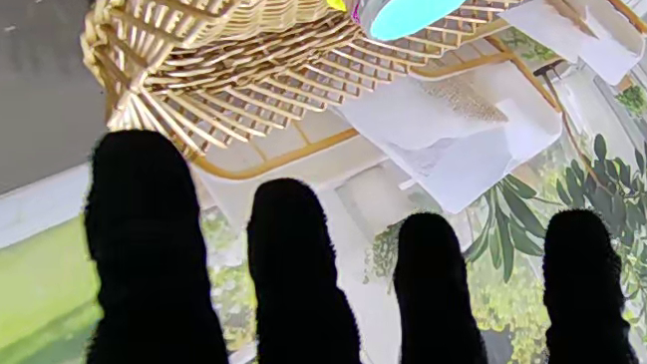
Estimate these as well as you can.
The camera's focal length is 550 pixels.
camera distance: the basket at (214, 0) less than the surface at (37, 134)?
Yes.
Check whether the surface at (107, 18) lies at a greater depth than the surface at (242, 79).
No.
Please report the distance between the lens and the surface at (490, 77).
76.0 cm.
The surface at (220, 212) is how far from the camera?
56.3 cm.
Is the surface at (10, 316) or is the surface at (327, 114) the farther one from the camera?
The surface at (327, 114).
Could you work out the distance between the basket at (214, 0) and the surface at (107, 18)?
5.4 cm.
